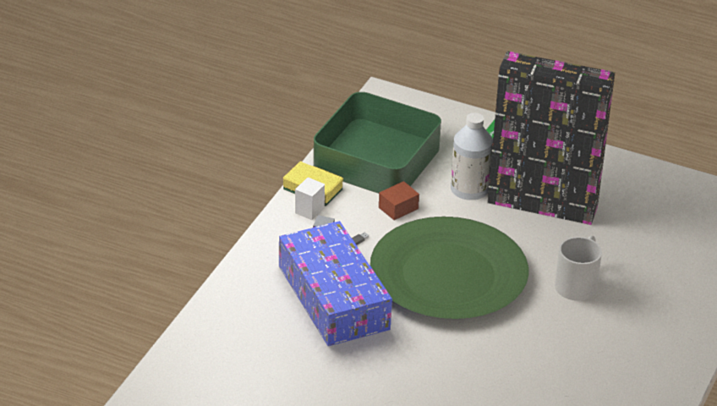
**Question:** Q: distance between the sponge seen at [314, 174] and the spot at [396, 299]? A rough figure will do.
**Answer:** Approximately 1 ft

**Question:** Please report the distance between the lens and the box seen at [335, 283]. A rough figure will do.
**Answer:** Approximately 11 ft

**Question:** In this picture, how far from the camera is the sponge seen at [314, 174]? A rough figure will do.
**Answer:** Approximately 12 ft

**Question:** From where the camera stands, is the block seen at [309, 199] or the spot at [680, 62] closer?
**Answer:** The block seen at [309, 199]

